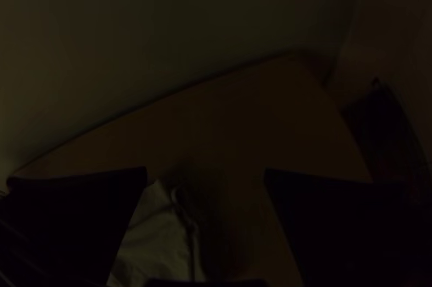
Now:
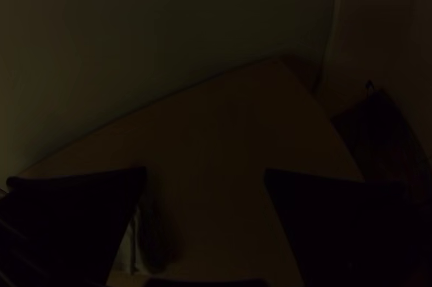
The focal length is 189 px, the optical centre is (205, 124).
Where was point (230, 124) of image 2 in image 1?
[244, 133]
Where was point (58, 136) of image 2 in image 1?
[47, 137]
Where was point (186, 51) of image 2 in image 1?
[192, 41]
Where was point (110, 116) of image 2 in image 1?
[103, 115]
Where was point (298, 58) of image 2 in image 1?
[313, 53]
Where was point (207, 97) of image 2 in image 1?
[217, 97]
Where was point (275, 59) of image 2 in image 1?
[293, 55]
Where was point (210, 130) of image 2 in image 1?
[221, 139]
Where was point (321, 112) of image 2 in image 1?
[343, 123]
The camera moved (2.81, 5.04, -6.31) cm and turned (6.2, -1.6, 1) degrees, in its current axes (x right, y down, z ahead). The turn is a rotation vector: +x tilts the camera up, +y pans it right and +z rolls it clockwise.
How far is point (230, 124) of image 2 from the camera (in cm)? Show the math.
Match in image 1: (244, 133)
Lens distortion: small
Without the rotation = (244, 133) rotated by (-6.2, 1.6, -1) degrees = (250, 153)
Disparity in y = 153 - 124 = 29 px
Pixels from centre = 153 - 124 = 29 px
Depth = (focal length * move down - pixels from centre * move ahead) / disparity = (189 * 5.04 - 29 * (-6.31)) / 29 = (952.56 - (-182.99)) / 29 = 1135.55 / 29 = 39.2 cm
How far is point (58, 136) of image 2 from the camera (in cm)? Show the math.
Match in image 1: (47, 137)
Lens distortion: too large to triangulate
Estimated depth: about 47.0 cm
